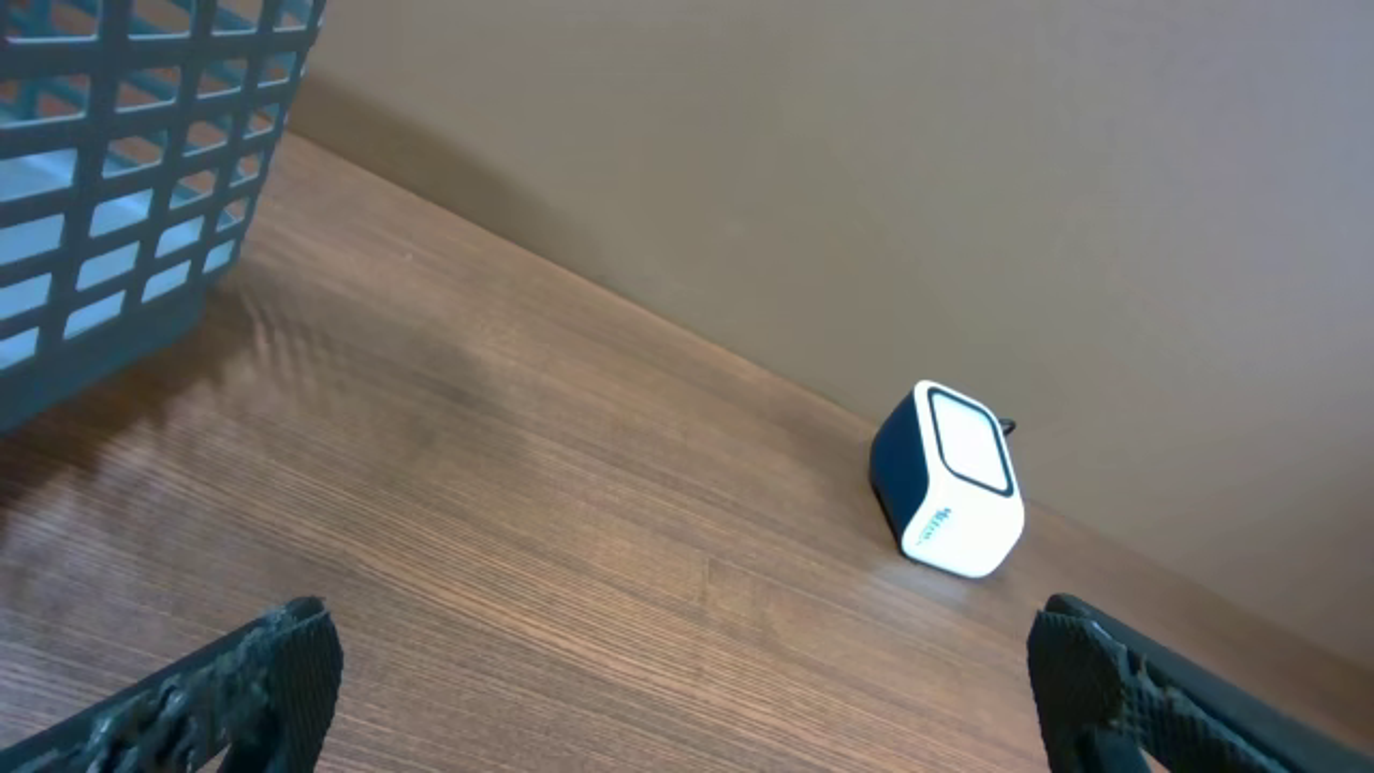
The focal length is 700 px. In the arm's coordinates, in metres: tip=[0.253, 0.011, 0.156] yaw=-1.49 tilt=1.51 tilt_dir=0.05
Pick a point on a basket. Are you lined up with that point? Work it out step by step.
Basket: at (144, 82)
Going straight down, the gripper lands: below the image
Offset right in the image ≈ -0.169 m
Offset up in the image ≈ 0.157 m
Image right, in the arm's axes = (cos(yaw), sin(yaw)) = (cos(-1.49), sin(-1.49)) = (0.081, -0.997)
Image up, in the arm's axes = (-sin(yaw), cos(yaw)) = (0.997, 0.081)
Move = offset right × image right + offset up × image up = -0.169 × (0.081, -0.997) + 0.157 × (0.997, 0.081) = (0.143, 0.181) m
New position = tip + move = (0.253, 0.011) + (0.143, 0.181) = (0.396, 0.192) m
Distance to move = √(0.143² + 0.181²) = 0.231 m
Lined up (within 0.02 m)? 0.231 ≥ 0.02, so no
